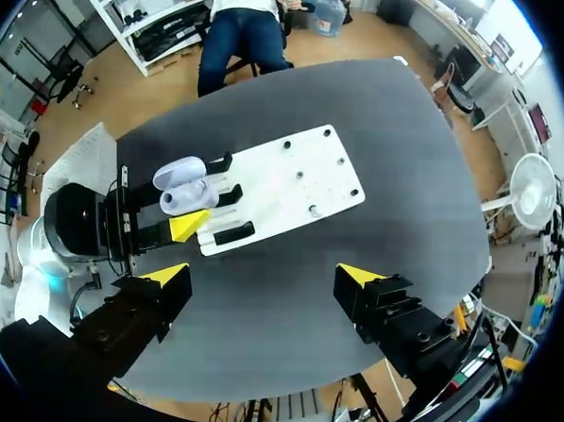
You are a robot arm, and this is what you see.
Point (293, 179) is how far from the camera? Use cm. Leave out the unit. 33.7
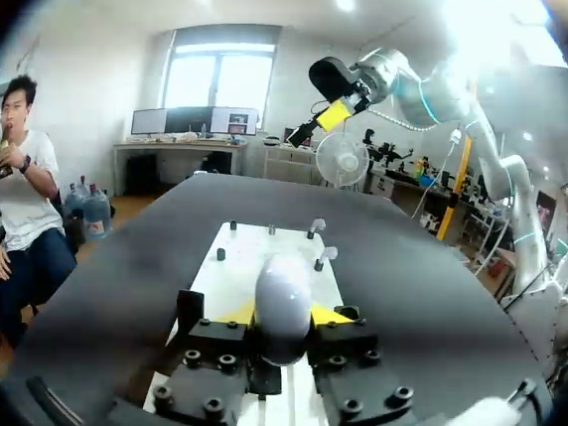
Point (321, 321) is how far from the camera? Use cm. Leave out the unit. 8.5
